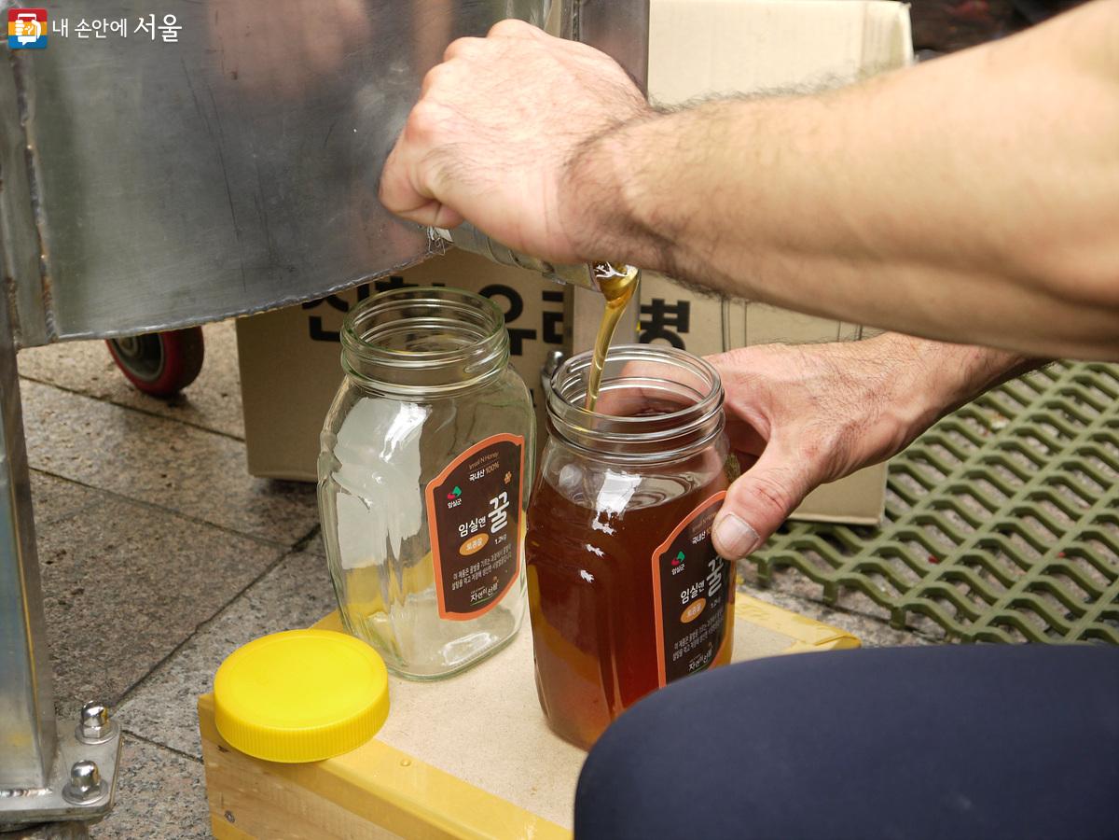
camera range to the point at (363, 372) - 34.0 in
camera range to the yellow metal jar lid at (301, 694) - 33.4 in
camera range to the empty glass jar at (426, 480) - 34.6 in
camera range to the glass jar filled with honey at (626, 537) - 31.4 in
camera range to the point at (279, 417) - 47.4 in
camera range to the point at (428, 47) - 30.5 in
